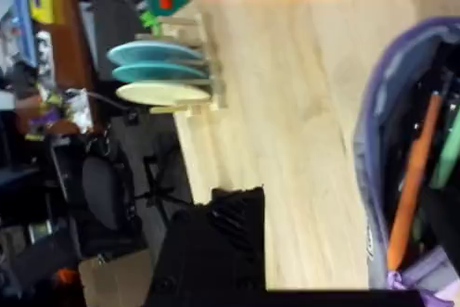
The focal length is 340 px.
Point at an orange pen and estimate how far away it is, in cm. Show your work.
Position in the image: (421, 144)
Opposite edges: (391, 269), (434, 92)
Apparent size = sqrt((434 - 391)**2 + (269 - 92)**2) = 182 px
True size ~ 11.7 cm
Depth = focal length * true size / apparent size = 340 * 11.7 / 182 = 21.9 cm
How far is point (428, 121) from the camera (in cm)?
21.2
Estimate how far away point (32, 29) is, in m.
1.533
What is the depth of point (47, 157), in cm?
314.5
